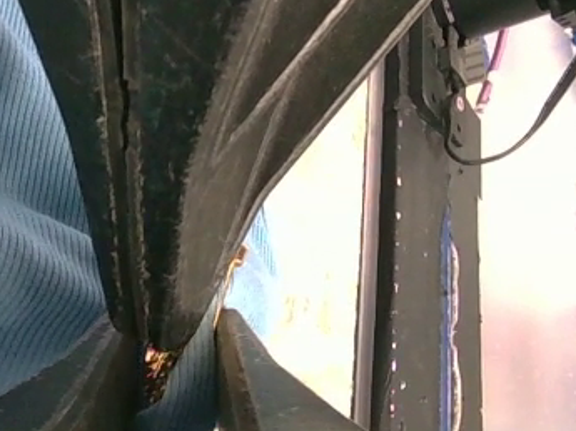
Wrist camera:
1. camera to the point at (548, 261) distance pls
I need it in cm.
62.2
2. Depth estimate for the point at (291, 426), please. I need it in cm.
8.1
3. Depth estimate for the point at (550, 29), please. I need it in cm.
79.5
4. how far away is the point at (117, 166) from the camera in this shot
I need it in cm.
8.5
